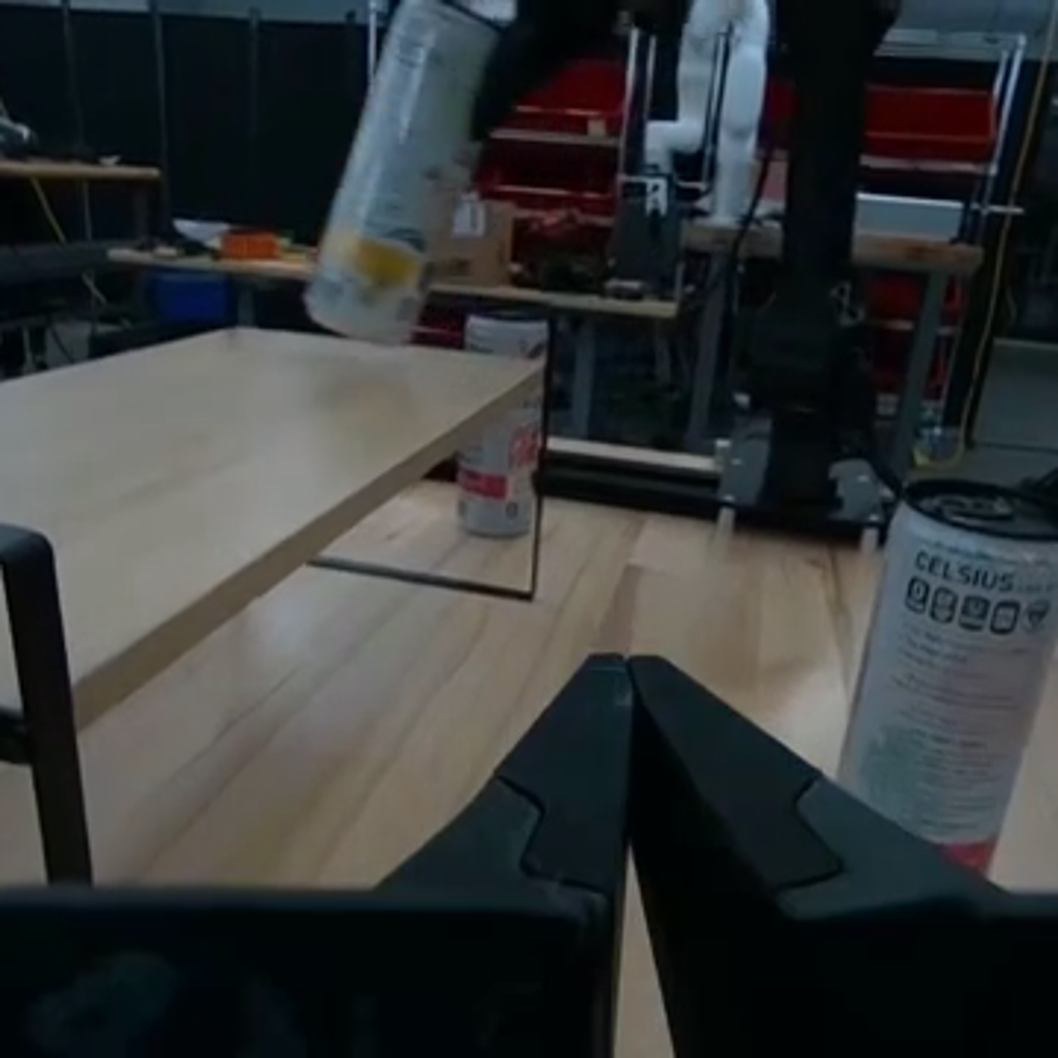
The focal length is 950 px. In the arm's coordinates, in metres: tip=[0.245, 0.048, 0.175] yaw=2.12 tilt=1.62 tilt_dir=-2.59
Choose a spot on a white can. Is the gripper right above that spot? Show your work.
White can: at (401, 163)
Spot straight below the gripper: below the picture
Offset right in the picture ≈ -0.084 m
Offset up in the picture ≈ 0.368 m
Picture right, in the arm's axes = (cos(yaw), sin(yaw)) = (cos(2.12), sin(2.12)) = (-0.522, 0.853)
Picture up, in the arm's axes = (-sin(yaw), cos(yaw)) = (-0.853, -0.522)
Move = offset right × picture right + offset up × picture up = -0.084 × (-0.522, 0.853) + 0.368 × (-0.853, -0.522) = (-0.270, -0.264) m
New position = tip + move = (0.245, 0.048) + (-0.270, -0.264) = (-0.025, -0.216) m
Length of the move = √((-0.270)² + (-0.264)²) = 0.378 m
Lined up (within 0.02 m)? 0.378 ≥ 0.02, so no
